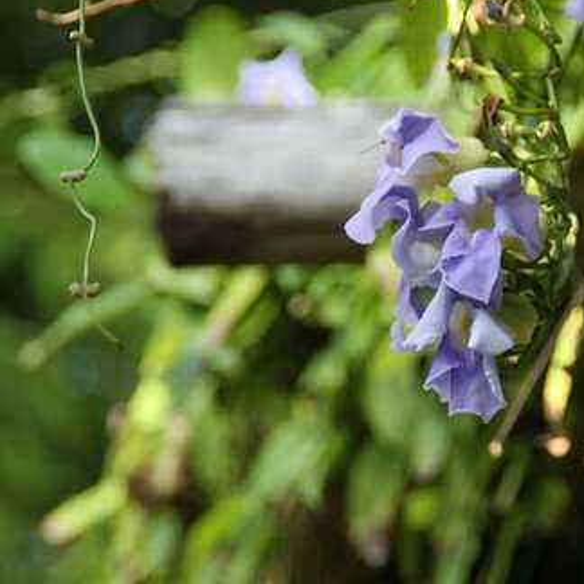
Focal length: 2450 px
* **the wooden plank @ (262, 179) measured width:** 13 cm.
